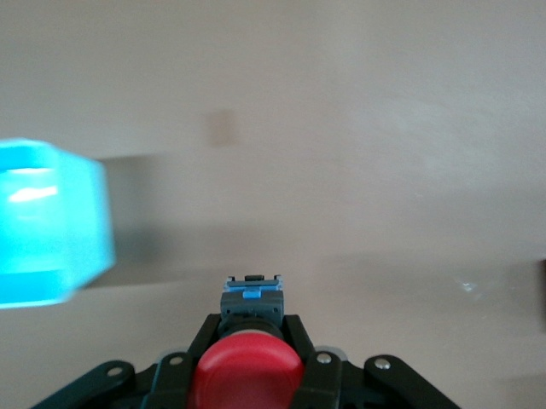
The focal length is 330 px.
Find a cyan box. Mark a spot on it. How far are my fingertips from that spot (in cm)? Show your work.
Where the fingertips would meet: at (254, 333), depth ≈ 16.4 cm
Cyan box: at (49, 253), depth ≈ 28.8 cm
Forward = object depth − fingertip depth = 28.8 − 16.4 = 12.4 cm
Right of the fingertips ≈ -18.8 cm
Down from the fingertips ≈ -2.2 cm
Distance = √(forward² + right² + down²) = √(12.4² + (-18.8)² + (-2.2)²) = 22.6 cm
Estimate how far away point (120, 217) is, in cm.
28.4
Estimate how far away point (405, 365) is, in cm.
11.2
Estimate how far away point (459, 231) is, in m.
0.274
